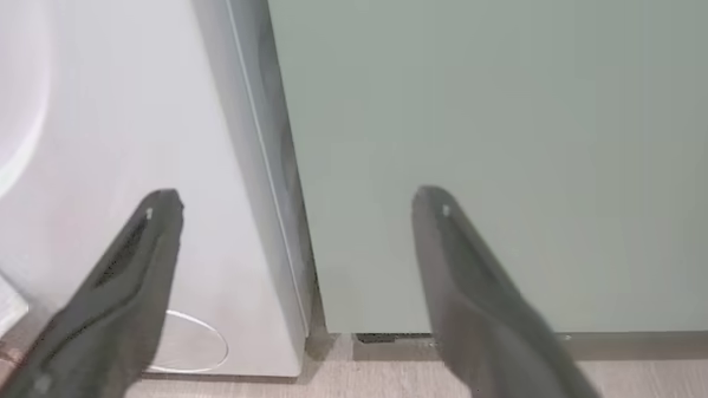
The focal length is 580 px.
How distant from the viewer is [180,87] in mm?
314

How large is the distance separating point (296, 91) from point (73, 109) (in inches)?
5.21

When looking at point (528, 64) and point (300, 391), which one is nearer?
point (528, 64)

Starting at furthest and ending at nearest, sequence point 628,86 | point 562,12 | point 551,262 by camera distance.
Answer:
point 551,262 > point 628,86 > point 562,12

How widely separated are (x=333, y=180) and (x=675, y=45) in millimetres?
206

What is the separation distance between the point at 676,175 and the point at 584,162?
60 mm

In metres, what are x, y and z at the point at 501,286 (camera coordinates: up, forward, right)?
(-0.012, 0.087, 0.021)

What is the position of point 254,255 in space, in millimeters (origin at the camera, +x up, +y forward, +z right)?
(-42, 423, -73)

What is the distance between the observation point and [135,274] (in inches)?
3.33

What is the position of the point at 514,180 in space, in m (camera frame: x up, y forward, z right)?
(0.012, 0.383, 0.102)

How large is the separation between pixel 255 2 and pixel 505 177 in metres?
0.191

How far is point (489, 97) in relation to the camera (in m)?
0.336

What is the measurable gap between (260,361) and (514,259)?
0.826ft

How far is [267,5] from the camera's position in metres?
0.317

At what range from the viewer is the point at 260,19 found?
31.8cm

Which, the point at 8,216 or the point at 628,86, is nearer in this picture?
the point at 628,86

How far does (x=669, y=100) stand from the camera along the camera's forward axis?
0.339 metres

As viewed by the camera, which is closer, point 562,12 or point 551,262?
point 562,12

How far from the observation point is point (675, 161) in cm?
37.2

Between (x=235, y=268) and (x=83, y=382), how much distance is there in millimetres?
372

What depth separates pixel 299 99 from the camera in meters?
0.337

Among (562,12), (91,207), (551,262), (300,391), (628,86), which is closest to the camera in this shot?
(562,12)

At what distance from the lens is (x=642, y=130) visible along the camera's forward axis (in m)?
0.354
